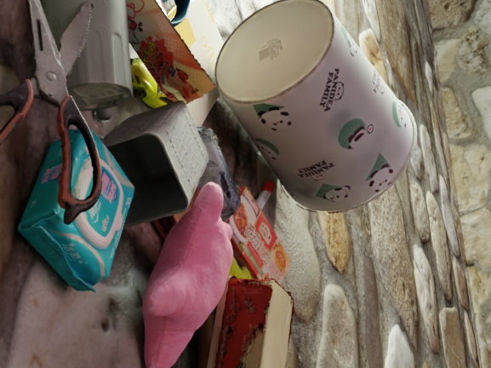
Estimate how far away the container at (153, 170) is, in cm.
82.0
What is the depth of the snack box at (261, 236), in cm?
106.1
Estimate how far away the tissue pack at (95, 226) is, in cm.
71.5
